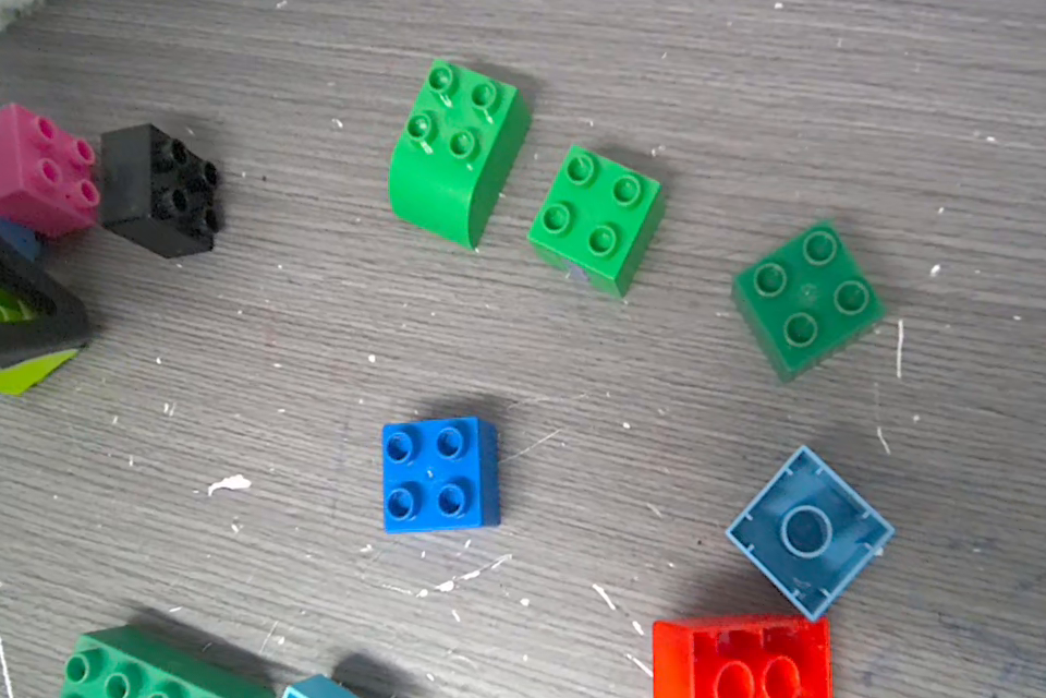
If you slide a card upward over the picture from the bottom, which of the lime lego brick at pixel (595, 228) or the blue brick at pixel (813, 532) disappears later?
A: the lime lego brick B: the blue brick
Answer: A
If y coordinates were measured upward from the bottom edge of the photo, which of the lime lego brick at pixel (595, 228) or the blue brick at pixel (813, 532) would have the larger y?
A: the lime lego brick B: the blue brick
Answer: A
